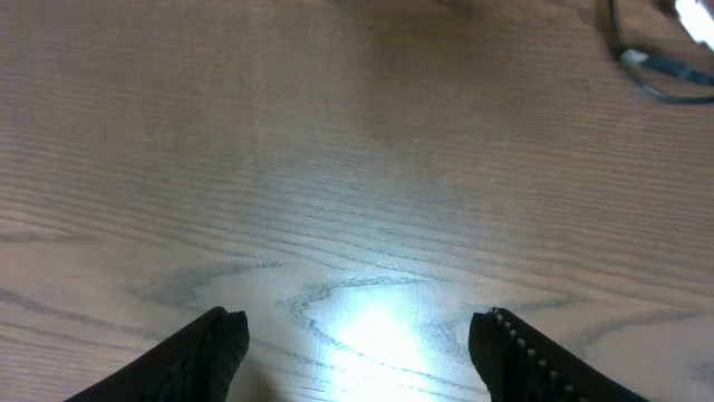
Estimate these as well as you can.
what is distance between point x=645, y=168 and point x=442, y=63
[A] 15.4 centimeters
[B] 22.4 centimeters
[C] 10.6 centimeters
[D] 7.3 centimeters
[A] 15.4 centimeters
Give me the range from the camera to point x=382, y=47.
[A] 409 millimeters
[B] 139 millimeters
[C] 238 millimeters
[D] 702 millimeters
[C] 238 millimeters
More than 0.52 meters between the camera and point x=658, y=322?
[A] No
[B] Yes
[A] No
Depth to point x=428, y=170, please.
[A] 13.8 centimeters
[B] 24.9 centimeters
[B] 24.9 centimeters
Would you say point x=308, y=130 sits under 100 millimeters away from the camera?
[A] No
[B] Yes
[A] No
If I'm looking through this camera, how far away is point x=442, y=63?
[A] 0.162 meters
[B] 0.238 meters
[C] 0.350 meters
[B] 0.238 meters
